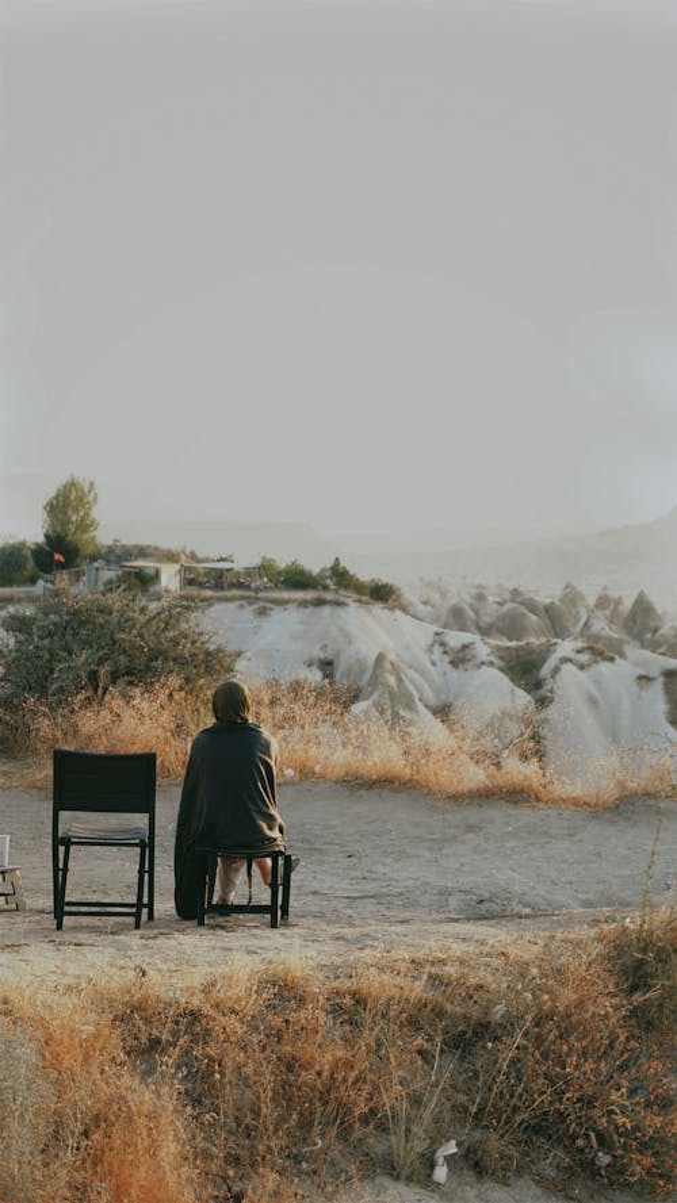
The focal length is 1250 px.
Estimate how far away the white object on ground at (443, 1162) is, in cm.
360.9
